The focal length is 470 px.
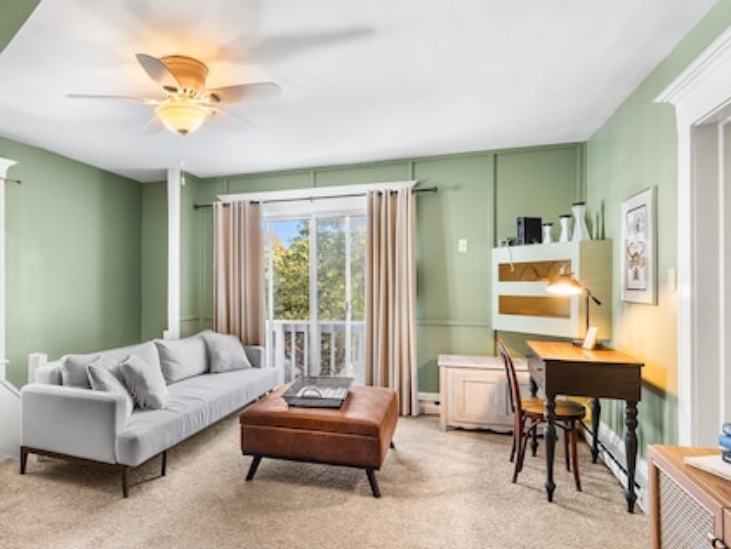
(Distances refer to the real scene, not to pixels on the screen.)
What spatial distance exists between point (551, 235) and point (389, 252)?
141 cm

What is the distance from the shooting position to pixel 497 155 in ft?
15.1

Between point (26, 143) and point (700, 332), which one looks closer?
point (700, 332)

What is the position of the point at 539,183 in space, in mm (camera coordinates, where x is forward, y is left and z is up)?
(4552, -1532, 823)

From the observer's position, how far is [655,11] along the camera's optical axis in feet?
7.81

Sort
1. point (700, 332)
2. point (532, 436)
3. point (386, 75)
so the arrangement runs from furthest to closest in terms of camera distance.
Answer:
1. point (532, 436)
2. point (386, 75)
3. point (700, 332)

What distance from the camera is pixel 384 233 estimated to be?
468 cm

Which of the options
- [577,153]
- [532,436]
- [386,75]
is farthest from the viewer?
[577,153]

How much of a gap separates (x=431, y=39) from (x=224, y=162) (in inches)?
108

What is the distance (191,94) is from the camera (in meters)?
2.48

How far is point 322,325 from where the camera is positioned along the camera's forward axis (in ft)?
16.6

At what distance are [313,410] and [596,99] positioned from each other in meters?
2.81

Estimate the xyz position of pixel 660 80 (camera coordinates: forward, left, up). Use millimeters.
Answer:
(2911, -1613, 1078)

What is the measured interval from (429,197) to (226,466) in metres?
3.09

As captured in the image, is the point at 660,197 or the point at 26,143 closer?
the point at 660,197

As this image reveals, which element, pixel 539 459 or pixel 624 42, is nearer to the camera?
pixel 624 42

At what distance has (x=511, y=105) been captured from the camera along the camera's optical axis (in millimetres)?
3470

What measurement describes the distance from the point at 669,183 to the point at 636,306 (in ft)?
2.76

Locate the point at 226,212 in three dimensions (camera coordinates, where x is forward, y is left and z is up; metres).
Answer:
(5.04, 1.57, 0.68)

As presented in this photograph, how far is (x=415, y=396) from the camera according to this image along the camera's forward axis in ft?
15.0

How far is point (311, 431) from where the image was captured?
278 cm

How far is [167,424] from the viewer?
2.86 meters

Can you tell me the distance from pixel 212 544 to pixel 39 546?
32.6 inches
